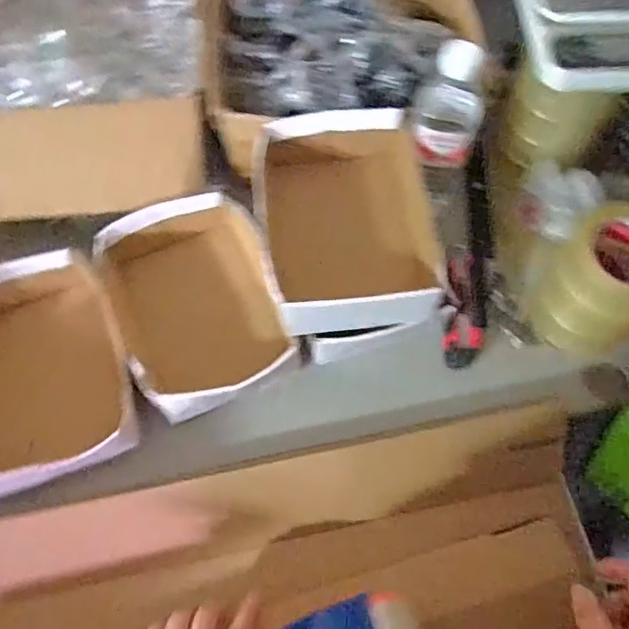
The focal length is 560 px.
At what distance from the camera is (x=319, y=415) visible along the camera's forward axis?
0.634 m

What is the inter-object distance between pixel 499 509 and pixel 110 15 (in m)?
0.777

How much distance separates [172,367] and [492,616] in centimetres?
41.2

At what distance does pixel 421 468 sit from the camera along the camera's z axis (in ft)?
2.018

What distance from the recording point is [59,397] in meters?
0.637

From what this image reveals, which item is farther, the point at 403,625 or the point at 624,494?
the point at 624,494

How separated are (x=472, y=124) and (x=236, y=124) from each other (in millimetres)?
263

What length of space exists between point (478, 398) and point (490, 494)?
0.102 m

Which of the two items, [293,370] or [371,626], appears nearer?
[371,626]

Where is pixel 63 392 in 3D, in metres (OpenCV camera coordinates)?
(-0.286, 0.089, 0.642)

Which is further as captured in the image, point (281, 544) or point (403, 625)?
point (281, 544)

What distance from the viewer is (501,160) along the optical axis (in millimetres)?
710

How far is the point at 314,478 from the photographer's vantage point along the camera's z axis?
627 millimetres

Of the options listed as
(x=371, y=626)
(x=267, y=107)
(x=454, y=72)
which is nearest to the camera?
(x=371, y=626)

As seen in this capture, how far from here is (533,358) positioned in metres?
0.623

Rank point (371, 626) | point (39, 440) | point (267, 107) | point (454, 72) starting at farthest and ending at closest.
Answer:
point (267, 107)
point (39, 440)
point (454, 72)
point (371, 626)

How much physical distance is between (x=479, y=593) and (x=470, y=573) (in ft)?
0.064

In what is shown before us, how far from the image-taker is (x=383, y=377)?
63.0 centimetres

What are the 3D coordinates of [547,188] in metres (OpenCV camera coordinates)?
(0.264, -0.143, 0.638)

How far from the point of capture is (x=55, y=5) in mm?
734

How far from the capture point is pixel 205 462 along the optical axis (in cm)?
61.4

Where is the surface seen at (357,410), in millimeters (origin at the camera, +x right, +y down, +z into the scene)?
(48, 108, 633)

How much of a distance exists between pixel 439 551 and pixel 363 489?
10.5cm
